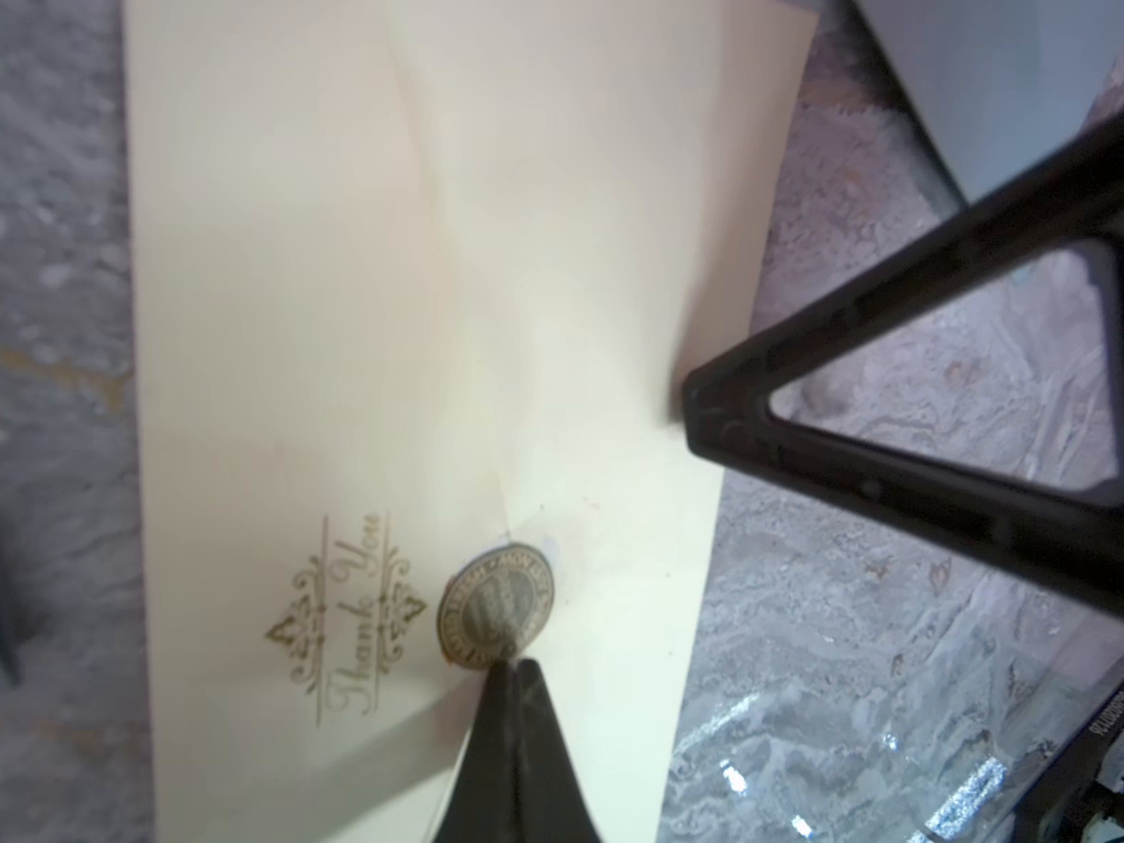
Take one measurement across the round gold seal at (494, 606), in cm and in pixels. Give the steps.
Actual span ~ 2.5 cm
Endpoints: (437, 630), (554, 583)
Span in the image = sqrt((554 - 437)**2 + (630 - 583)**2) = 126 px
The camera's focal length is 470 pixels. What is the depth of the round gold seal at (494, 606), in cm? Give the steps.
Distance from the camera = focal length * actual span / span in the image = 470 * 2.5 / 126 = 9.3 cm
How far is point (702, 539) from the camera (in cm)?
11.5
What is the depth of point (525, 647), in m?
0.099
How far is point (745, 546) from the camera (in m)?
0.123
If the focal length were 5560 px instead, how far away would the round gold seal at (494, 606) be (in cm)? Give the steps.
Distance from the camera = focal length * actual span / span in the image = 5560 * 2.5 / 126 = 110.3 cm
